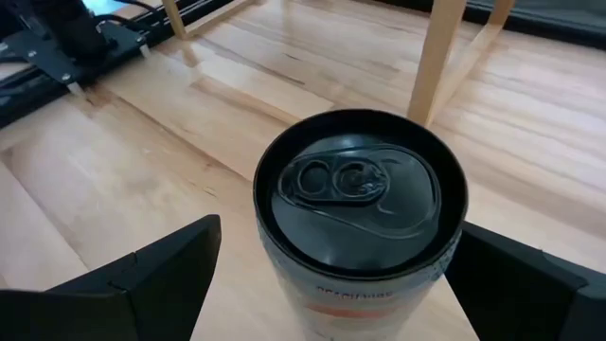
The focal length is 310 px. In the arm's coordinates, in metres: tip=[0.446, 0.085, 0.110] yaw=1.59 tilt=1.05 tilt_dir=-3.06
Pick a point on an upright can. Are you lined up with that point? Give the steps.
Upright can: pixel (360, 213)
Going straight down, the gripper lands at: (329, 223)
Error right in the image ≈ 0.009 m
Error up in the image ≈ -0.010 m, ignoring height (the point only appears above the landing spot because of the viewpoint)
Image right, in the arm's axes = (cos(yaw), sin(yaw)) = (cos(1.59), sin(1.59)) = (-0.019, 1.000)
Image up, in the arm's axes = (-sin(yaw), cos(yaw)) = (-1.000, -0.019)
Move = error right × image right + error up × image up = 0.009 × (-0.019, 1.000) + (-0.010) × (-1.000, -0.019) = (0.010, 0.009) m
Target = tip + move = (0.446, 0.085) + (0.010, 0.009) = (0.456, 0.094) m
Length of the move = √(0.010² + 0.009²) = 0.013 m
Lined up (within 0.02 m)? 0.013 < 0.02, so yes
